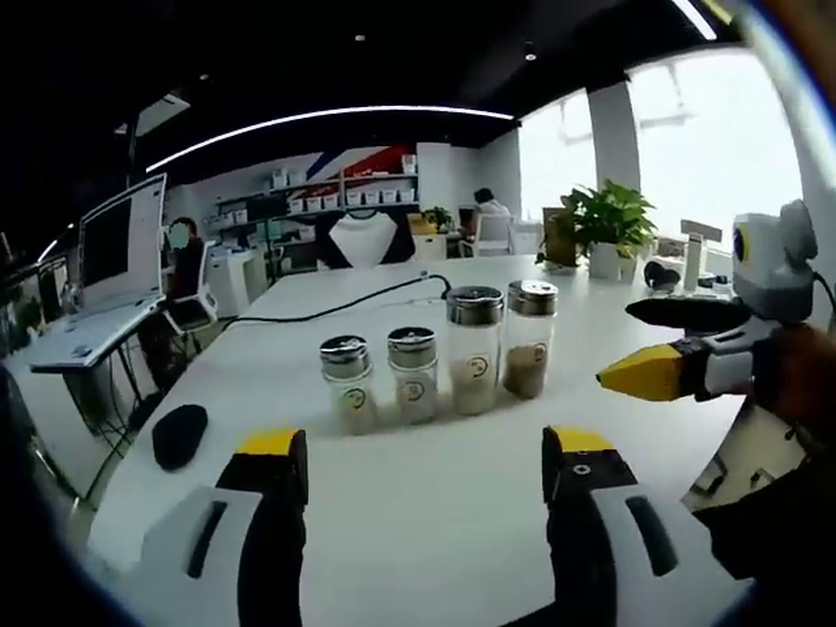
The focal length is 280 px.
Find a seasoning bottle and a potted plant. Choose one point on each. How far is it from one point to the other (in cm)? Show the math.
Seasoning bottle: at (474, 307), depth ≈ 24.1 cm
Potted plant: at (614, 227), depth ≈ 75.6 cm
Gap across the image ≈ 67.1 cm
Depth gap = 75.6 - 24.1 = 51.5 cm
Straight-line distance = √(gap across the image² + depth gap²) = √(67.1² + 51.5²) = 84.6 cm
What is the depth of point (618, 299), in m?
0.629
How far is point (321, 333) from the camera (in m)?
0.495
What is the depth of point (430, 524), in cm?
15.3
